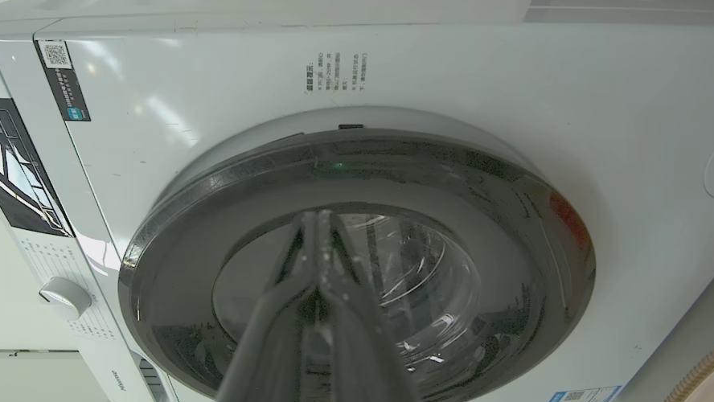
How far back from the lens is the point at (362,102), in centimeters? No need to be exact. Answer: 32 cm
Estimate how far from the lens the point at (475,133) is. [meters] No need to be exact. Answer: 0.34 m
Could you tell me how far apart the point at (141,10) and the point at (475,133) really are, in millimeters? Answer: 319 mm
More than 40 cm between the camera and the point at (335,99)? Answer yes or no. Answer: no
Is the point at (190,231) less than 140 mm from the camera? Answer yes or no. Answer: no
